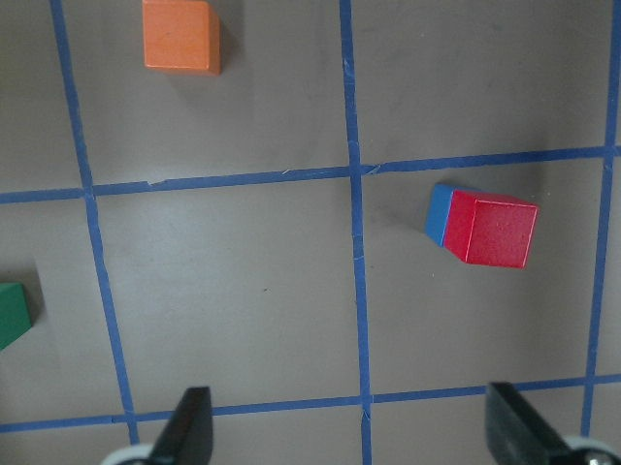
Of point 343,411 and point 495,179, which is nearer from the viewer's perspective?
point 495,179

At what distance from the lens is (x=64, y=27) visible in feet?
1.25

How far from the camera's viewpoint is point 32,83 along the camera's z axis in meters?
0.39

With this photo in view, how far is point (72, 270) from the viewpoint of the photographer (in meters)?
0.43

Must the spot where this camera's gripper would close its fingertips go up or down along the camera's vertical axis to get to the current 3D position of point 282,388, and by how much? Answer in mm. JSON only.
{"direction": "down", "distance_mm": 104}

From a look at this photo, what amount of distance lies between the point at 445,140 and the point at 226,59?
0.21 m

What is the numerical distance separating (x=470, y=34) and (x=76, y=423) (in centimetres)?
53.9

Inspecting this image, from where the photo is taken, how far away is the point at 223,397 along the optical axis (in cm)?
46.6

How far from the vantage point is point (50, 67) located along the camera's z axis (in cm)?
38.7

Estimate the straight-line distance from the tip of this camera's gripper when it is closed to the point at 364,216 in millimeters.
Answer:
277

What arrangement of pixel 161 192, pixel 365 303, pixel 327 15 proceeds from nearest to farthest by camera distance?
pixel 327 15
pixel 161 192
pixel 365 303

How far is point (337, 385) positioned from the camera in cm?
46.6

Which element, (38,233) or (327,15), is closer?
(327,15)

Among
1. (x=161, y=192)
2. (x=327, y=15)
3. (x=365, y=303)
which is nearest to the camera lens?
(x=327, y=15)

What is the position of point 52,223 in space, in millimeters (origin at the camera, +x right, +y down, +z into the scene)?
(-241, -9, 418)

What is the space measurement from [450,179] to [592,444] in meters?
0.34

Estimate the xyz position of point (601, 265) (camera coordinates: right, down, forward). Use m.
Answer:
(0.284, 0.033, 0.443)

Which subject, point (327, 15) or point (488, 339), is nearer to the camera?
point (327, 15)

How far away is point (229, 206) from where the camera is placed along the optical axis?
0.42 m

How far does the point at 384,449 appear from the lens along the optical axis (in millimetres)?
486

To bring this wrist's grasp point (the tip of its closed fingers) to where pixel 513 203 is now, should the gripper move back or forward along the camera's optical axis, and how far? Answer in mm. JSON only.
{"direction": "forward", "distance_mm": 169}

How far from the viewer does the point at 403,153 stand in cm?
41.2

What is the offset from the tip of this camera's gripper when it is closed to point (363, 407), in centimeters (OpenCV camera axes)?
(4.2, 12.6, 31.3)

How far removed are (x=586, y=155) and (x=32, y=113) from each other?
50.2cm

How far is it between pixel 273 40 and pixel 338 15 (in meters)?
0.06

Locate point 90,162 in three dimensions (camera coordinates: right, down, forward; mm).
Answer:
(-200, -63, 406)

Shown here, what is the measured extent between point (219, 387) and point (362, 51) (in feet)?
1.16
